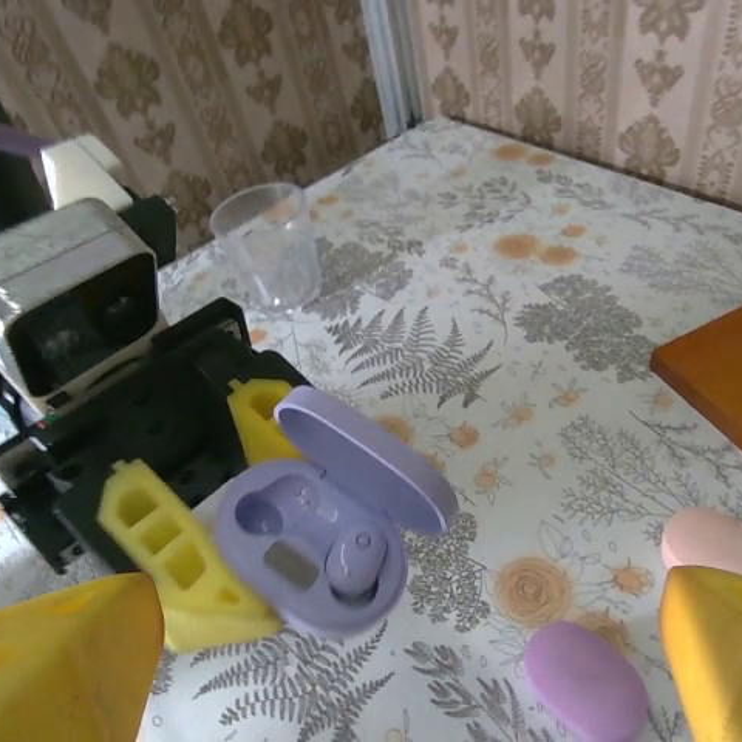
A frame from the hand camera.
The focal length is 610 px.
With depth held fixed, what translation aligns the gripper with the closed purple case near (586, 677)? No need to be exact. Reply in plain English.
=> Move 8 centimeters to the right and 17 centimeters down.
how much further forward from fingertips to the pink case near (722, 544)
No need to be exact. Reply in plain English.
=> The pink case near (722, 544): 17 centimeters.
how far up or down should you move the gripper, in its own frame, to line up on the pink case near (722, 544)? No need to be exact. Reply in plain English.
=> For the arm to point straight at the pink case near (722, 544), its up/down shift in the gripper frame is 14 centimeters down.
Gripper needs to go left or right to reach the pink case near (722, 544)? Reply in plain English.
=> Confirmed: right.
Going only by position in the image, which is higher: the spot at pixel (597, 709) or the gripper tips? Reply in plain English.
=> The gripper tips are higher in the image.
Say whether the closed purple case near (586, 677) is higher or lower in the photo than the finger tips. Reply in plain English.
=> In the photo, the closed purple case near (586, 677) appears lower than the finger tips.
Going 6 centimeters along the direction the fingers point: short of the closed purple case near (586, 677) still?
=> Yes.
